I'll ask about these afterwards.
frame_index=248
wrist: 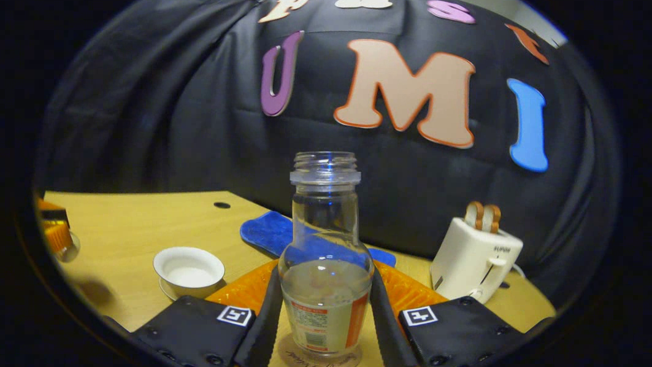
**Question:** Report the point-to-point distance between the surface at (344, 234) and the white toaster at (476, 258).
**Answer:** 286 millimetres

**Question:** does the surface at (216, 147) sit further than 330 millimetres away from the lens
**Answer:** yes

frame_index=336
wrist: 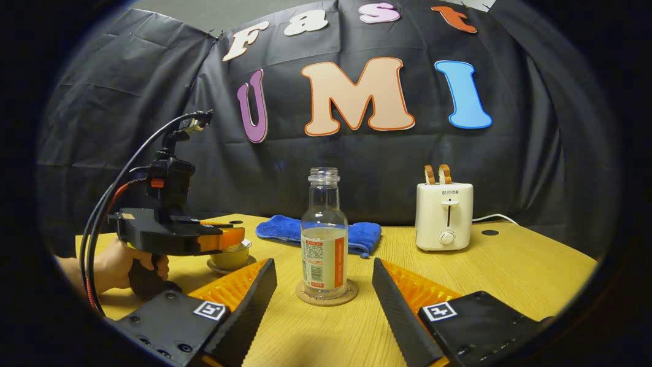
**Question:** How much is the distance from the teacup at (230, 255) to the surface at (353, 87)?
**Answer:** 658 millimetres

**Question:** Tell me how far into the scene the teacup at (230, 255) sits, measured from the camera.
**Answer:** 278 millimetres

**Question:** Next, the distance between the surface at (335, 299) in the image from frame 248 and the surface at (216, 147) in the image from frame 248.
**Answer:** 789 millimetres

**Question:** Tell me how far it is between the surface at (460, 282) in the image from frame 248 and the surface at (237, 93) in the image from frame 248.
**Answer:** 917 millimetres

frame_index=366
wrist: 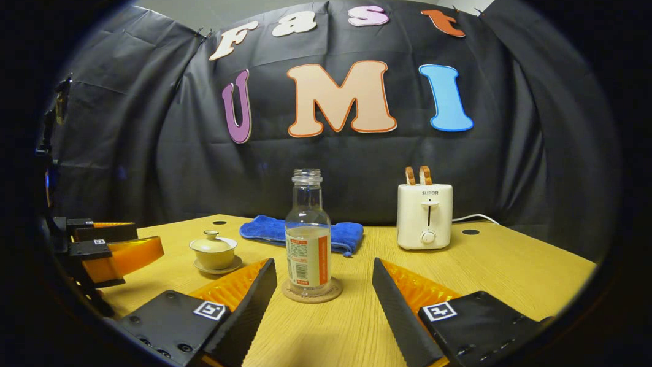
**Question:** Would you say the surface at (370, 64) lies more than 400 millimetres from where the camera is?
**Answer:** yes

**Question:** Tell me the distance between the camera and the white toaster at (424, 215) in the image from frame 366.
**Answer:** 380 millimetres

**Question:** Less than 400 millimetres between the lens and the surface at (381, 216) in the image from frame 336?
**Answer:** no

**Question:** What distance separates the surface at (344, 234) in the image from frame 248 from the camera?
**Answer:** 107 millimetres

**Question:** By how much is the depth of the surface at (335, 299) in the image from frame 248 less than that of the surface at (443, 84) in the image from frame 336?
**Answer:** 416 millimetres

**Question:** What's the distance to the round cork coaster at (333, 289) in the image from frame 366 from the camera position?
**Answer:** 263 millimetres

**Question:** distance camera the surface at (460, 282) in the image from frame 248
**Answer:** 239 millimetres

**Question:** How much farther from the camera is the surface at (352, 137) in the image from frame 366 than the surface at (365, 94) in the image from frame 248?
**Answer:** 151 millimetres

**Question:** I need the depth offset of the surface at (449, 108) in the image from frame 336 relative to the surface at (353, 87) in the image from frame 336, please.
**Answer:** -96 millimetres

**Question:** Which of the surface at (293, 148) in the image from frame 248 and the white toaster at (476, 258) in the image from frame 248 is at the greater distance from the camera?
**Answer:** the surface at (293, 148) in the image from frame 248

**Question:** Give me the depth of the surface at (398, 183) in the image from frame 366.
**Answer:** 610 millimetres

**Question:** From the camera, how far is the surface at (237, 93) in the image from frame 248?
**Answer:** 636 millimetres

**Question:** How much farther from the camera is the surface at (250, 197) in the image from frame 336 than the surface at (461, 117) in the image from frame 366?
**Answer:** 236 millimetres

